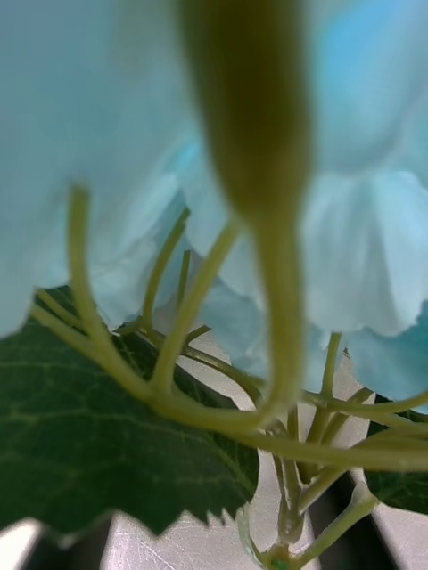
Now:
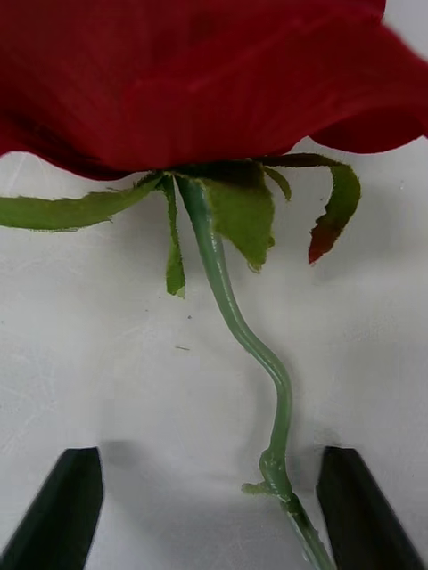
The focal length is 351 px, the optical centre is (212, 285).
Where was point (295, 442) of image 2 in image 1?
out of view
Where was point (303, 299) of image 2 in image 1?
out of view
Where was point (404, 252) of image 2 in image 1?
out of view
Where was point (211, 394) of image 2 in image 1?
out of view
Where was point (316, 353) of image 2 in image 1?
out of view
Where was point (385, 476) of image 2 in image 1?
out of view
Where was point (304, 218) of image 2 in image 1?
out of view
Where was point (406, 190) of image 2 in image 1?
out of view
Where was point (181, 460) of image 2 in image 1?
out of view
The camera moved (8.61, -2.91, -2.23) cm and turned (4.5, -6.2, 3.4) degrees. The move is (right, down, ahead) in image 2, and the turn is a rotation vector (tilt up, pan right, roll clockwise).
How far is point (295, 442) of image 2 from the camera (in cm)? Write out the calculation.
Match in image 1: out of view, so can't triangulate
Estimated depth: about 10.4 cm
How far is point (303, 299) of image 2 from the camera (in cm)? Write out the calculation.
Match in image 1: out of view, so can't triangulate
Estimated depth: about 9.8 cm
